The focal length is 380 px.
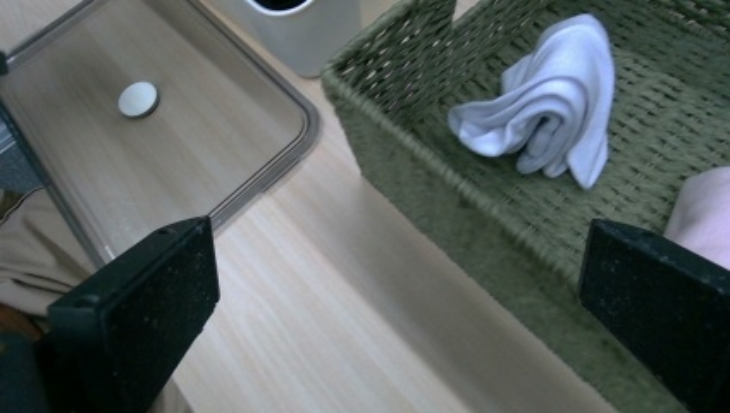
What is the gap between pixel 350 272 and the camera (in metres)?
0.26

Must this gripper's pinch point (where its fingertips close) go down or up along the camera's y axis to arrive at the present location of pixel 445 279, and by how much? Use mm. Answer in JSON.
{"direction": "down", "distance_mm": 42}

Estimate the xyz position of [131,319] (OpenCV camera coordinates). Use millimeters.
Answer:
(-37, 18, 59)

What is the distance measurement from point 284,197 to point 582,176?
0.20m

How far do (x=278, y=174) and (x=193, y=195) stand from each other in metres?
0.07

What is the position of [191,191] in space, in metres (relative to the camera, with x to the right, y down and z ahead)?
(-0.135, -0.011, 0.293)

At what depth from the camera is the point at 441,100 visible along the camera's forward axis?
28.7cm

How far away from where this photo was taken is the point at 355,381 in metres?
0.23

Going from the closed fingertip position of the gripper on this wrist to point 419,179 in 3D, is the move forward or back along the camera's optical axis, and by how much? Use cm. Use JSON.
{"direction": "forward", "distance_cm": 6.4}

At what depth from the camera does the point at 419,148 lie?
15.1 centimetres

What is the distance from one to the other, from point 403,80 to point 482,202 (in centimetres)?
11.2

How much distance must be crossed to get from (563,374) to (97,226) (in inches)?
13.72

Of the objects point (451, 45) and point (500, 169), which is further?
point (500, 169)

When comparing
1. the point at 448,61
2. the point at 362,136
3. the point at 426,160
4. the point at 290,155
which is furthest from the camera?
the point at 290,155

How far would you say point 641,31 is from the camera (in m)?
0.29

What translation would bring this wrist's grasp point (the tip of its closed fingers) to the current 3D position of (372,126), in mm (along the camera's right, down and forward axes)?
(-5, -42, 56)

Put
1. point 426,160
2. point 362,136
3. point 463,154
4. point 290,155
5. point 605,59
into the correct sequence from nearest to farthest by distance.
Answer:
point 426,160
point 362,136
point 605,59
point 463,154
point 290,155

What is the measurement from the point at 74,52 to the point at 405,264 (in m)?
0.38

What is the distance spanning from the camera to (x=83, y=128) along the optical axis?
32.9 cm

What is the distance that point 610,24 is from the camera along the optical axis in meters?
0.29

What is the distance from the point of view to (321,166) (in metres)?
0.29

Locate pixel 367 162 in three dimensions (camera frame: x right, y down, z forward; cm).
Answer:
(0.2, -2.7, 23.2)

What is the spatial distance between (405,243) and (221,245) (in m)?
0.14

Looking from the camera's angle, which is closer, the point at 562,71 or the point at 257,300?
the point at 562,71

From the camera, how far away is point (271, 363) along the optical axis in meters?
0.24

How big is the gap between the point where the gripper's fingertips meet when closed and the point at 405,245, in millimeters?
149

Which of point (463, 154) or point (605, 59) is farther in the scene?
point (463, 154)
